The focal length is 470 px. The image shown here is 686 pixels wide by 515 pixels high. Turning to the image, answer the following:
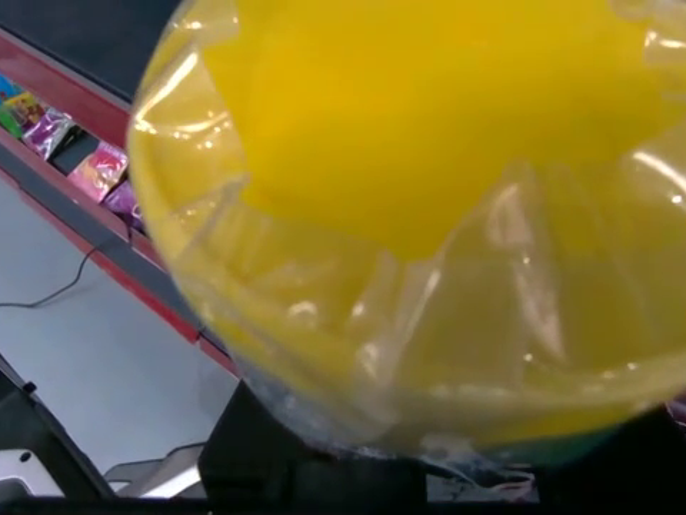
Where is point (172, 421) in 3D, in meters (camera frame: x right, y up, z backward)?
(-0.419, -0.406, -1.198)

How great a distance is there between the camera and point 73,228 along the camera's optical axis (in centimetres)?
143.0

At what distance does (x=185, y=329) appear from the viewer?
123.2cm

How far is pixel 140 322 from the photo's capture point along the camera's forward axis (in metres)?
1.346

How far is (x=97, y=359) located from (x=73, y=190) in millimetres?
556

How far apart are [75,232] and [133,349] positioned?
1.315ft

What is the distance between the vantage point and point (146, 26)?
44.6 cm

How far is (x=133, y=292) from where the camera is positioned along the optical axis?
4.366 ft

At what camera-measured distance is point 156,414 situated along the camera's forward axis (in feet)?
3.987

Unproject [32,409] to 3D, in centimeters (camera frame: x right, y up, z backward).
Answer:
(-26.1, -12.9, -41.9)

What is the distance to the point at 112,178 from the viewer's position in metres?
0.935

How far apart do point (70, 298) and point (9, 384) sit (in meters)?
1.122

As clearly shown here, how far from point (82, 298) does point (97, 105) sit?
118.0 cm

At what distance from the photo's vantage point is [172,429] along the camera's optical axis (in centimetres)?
118.9

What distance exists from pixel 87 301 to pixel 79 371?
0.206 metres

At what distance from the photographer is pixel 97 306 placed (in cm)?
139.8

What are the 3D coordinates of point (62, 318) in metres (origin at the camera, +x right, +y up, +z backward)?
(-0.794, -0.173, -1.405)
